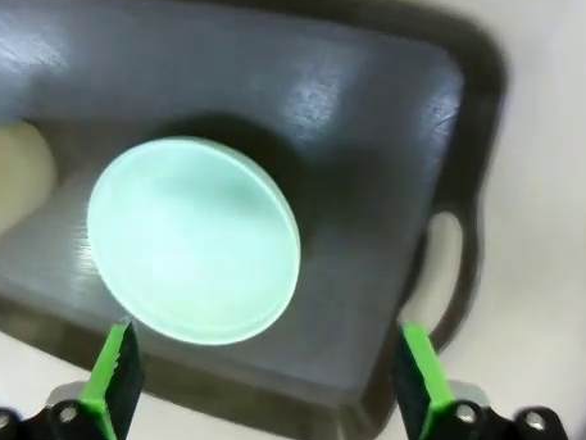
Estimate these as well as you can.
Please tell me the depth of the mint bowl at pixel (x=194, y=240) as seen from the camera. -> about 23.2 cm
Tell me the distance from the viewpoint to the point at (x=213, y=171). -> about 21.5 cm
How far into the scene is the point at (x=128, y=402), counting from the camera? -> about 11.5 cm
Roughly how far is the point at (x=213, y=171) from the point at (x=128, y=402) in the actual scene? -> about 12.4 cm
